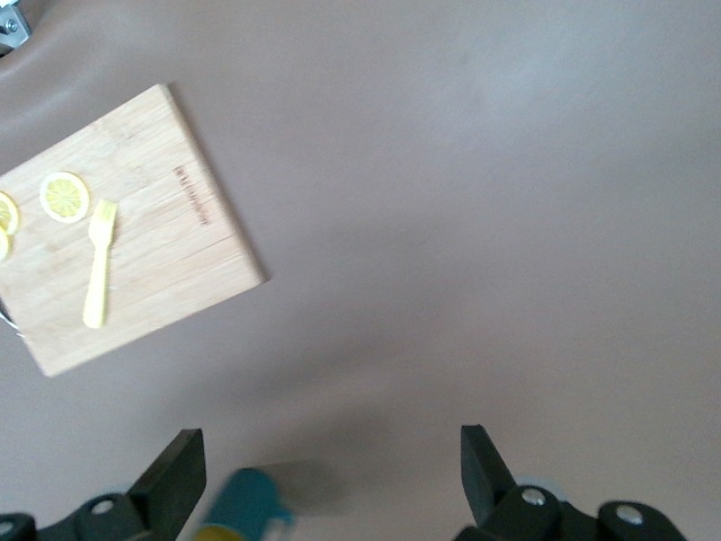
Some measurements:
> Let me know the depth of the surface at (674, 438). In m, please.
approx. 0.489 m
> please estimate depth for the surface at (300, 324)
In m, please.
approx. 0.517 m
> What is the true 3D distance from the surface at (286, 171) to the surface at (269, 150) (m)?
approx. 0.029 m
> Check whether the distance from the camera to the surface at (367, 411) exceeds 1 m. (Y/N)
N
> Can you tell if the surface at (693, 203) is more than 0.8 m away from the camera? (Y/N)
N
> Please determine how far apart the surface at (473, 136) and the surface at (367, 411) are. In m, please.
approx. 0.340 m
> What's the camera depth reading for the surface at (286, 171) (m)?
approx. 0.471 m
